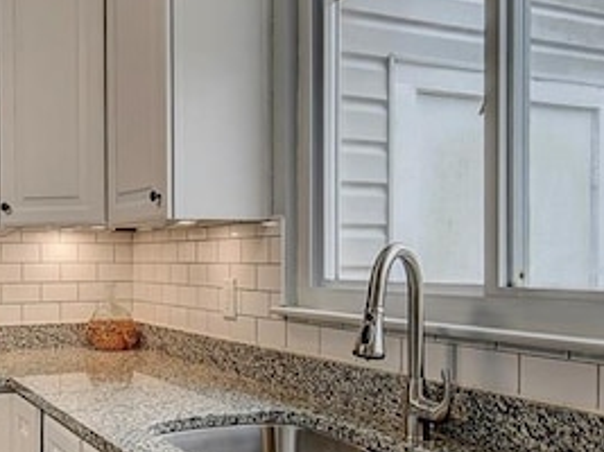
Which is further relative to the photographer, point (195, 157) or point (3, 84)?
point (3, 84)

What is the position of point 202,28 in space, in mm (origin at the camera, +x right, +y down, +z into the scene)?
(-283, -553, 2194)

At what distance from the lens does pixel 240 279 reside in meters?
2.40

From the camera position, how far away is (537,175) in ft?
5.40

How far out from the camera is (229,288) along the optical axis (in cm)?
245

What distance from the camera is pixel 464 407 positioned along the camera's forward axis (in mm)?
1607

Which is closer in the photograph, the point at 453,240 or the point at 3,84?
the point at 453,240

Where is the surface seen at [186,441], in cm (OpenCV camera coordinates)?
(-26, 49, 174)

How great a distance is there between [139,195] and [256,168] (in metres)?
0.36

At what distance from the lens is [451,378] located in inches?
63.1

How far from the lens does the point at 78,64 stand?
259 cm

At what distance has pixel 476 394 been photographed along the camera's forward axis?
1.59 metres

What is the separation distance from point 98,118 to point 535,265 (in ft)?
5.06

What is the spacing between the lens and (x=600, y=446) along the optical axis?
136 cm

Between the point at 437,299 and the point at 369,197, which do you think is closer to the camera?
the point at 437,299

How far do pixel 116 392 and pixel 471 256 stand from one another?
0.98 meters

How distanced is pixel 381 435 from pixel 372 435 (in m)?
0.02

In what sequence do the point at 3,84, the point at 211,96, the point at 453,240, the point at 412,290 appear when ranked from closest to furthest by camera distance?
the point at 412,290 < the point at 453,240 < the point at 211,96 < the point at 3,84

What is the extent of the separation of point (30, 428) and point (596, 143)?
1581mm

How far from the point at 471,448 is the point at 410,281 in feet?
1.13

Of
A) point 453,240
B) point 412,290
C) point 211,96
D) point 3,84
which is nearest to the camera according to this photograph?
point 412,290

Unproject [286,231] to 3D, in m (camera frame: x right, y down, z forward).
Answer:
(-0.05, 0.02, 2.21)

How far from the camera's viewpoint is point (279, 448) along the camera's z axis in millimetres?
1831
